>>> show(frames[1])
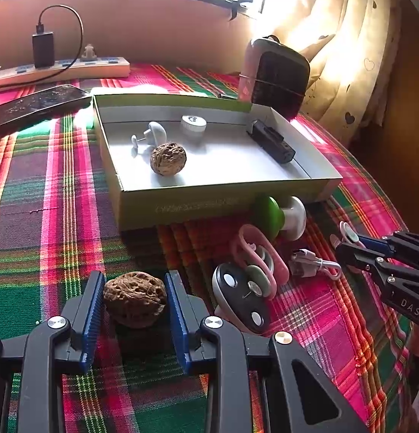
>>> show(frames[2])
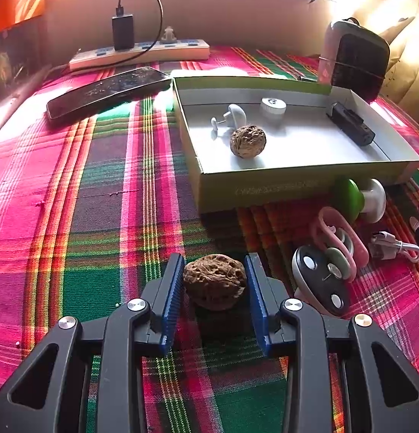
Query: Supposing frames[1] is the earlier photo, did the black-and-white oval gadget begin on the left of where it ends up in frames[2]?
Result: yes
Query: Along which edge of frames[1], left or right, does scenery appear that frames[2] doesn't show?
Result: right
